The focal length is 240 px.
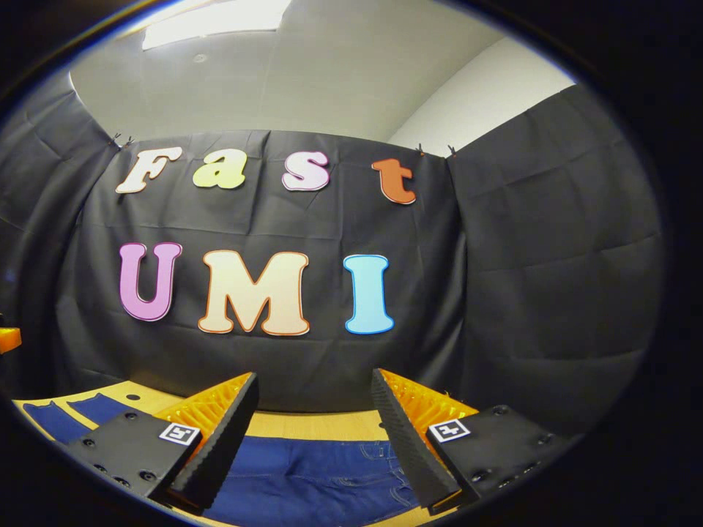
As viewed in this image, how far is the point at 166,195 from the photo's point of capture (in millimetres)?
631

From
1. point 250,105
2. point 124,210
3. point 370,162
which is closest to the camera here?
point 124,210

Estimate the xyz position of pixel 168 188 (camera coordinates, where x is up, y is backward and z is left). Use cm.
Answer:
(33.5, -63.7, 67.2)

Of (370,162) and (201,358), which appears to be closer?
(201,358)

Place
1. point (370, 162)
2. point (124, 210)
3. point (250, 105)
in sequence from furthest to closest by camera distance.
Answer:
point (250, 105), point (370, 162), point (124, 210)

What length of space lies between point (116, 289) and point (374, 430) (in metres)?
1.056

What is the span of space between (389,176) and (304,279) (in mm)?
620

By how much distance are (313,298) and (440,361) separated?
59.1cm

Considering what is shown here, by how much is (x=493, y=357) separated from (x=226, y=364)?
38.81 inches

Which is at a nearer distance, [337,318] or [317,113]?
[337,318]

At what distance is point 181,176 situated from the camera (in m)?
0.659

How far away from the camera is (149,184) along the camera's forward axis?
0.604 meters

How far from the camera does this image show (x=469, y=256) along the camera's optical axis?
0.933 meters

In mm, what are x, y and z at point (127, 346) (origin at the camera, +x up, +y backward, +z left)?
(-359, -511, 827)

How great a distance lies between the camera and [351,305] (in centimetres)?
75.5

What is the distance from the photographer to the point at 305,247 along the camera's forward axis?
2.506 ft

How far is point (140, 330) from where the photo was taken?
53.8 centimetres

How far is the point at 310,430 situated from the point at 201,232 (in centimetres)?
82.1

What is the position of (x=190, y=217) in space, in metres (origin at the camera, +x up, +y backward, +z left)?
(0.189, -0.658, 0.551)

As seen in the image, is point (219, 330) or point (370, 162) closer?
point (219, 330)

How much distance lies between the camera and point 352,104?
1.687 m

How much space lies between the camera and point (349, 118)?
1905mm

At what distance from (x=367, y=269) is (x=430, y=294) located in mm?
271
